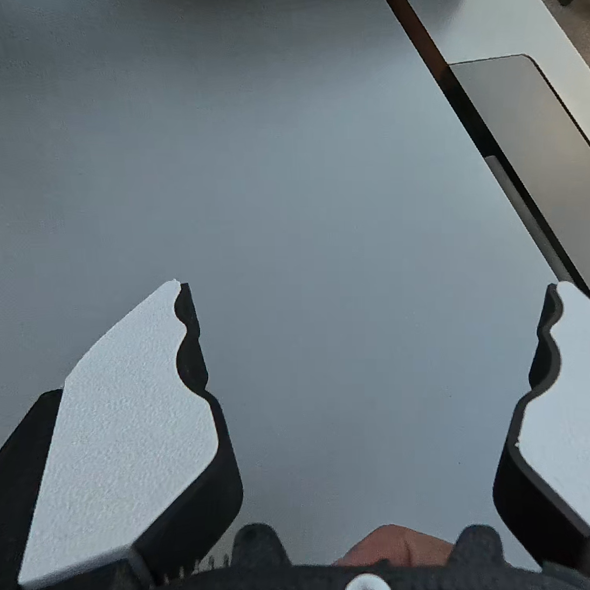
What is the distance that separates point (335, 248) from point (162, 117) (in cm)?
12.3

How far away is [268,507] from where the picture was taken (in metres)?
0.20

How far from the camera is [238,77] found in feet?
0.94

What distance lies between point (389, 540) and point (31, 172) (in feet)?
0.81

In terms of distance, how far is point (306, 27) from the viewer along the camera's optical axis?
1.027 ft

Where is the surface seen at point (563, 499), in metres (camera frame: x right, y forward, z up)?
(0.040, 0.058, -0.030)

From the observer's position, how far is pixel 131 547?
0.06 meters

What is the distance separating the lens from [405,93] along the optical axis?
0.31 meters

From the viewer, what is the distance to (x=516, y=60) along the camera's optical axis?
0.35 m

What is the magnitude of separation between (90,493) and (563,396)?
3.20 inches

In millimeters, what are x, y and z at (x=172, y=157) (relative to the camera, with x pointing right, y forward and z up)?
(-63, 256, 76)

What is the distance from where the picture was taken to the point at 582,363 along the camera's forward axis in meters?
0.08

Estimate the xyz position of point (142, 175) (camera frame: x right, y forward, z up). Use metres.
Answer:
(-0.077, 0.249, 0.063)

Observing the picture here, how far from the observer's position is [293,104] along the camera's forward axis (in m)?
0.28

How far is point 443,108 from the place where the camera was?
12.16 inches
